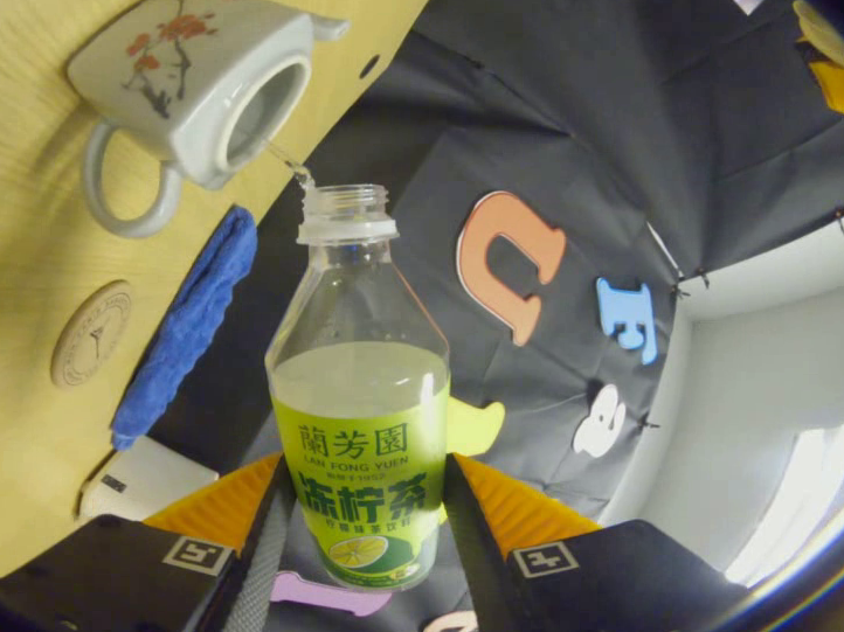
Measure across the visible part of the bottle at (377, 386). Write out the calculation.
True size: about 5.4 cm
Edge pixels: (270, 386), (448, 386)
Size in the image = 448 - 270 = 178 px
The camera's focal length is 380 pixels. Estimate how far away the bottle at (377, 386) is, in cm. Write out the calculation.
Distance from the camera = focal length * true size / size in the image = 380 * 5.4 / 178 = 11.5 cm
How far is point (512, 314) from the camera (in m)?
0.796
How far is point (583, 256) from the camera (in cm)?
90.9
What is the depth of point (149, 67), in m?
0.062
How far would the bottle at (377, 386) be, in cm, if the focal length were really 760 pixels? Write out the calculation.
Distance from the camera = focal length * true size / size in the image = 760 * 5.4 / 178 = 23.1 cm
